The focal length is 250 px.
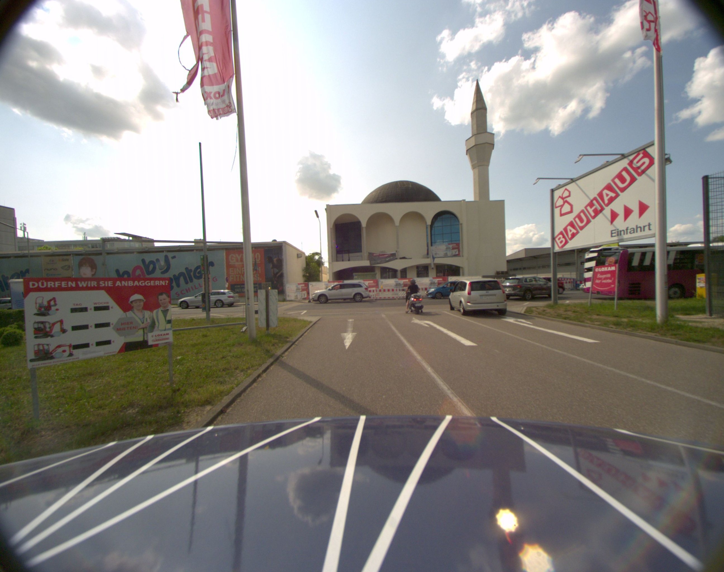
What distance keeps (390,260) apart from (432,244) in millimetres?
6514

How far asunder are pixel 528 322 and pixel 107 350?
1139cm

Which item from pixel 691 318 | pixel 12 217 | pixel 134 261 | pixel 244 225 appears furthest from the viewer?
pixel 12 217

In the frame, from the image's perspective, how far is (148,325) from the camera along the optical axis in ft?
11.8

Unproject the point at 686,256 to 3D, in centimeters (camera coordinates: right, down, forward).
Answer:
(1882, -188, 1482)

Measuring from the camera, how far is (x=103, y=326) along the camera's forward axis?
3.26 meters

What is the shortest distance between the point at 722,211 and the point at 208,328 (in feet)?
54.0

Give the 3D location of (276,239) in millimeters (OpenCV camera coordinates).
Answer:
(-11324, -6350, 33007)

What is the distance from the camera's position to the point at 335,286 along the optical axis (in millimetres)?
21059

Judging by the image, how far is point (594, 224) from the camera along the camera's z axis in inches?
384

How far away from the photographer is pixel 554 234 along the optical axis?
460 inches

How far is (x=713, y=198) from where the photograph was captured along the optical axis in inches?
282

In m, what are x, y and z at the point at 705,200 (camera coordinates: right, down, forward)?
(9.68, -2.48, 7.20)

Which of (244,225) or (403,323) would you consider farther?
(403,323)

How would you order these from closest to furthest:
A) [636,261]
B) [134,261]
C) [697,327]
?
[697,327], [636,261], [134,261]

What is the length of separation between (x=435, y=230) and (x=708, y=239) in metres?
28.0

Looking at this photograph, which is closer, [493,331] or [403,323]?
[493,331]

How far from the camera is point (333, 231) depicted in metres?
34.3

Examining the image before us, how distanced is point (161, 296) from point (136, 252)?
39.0 metres

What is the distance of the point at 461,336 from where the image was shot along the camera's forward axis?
24.7 feet

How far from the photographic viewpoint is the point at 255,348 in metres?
6.21

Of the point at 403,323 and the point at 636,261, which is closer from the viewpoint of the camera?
the point at 403,323

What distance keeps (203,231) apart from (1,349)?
6657 mm
